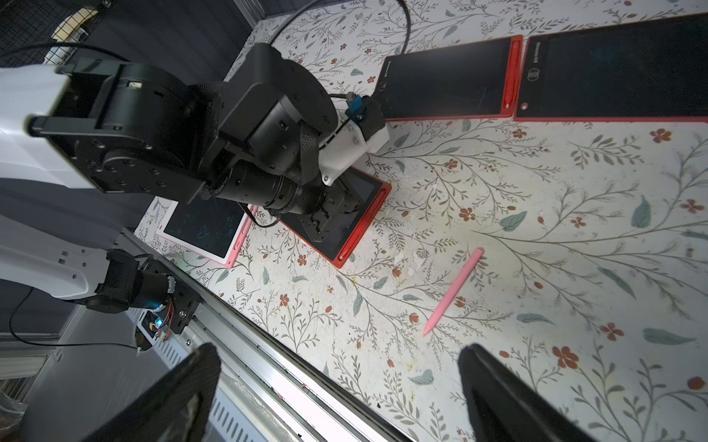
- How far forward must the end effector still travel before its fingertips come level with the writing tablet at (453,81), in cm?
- roughly 38.0 centimeters
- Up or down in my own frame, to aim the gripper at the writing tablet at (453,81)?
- up
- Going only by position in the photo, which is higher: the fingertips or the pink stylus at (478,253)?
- the pink stylus at (478,253)
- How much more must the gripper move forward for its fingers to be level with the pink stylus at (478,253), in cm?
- roughly 18.7 centimeters
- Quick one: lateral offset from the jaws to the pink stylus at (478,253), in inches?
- right 6.3 inches
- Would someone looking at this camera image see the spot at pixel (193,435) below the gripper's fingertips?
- yes
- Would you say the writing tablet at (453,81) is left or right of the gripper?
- right
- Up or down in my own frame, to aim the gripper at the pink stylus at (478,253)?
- down
